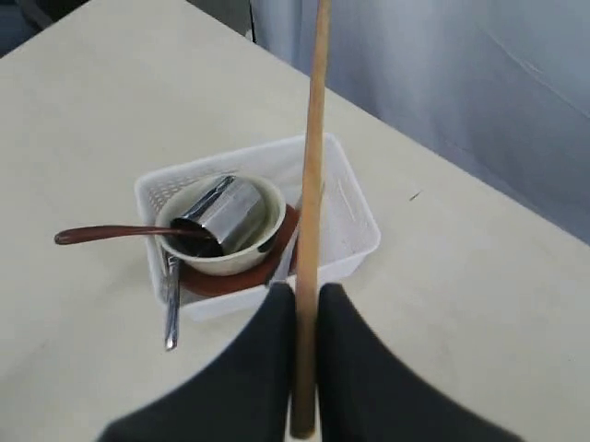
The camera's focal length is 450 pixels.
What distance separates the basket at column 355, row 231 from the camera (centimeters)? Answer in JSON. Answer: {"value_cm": 50.7}
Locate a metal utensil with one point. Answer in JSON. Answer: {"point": [171, 304]}
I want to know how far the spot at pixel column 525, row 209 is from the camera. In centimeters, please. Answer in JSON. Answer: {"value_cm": 54.7}
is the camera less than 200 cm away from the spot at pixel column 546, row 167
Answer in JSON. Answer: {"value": true}
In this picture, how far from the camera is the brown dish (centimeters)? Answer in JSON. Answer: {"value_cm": 44.1}
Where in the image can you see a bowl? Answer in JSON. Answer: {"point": [216, 257]}
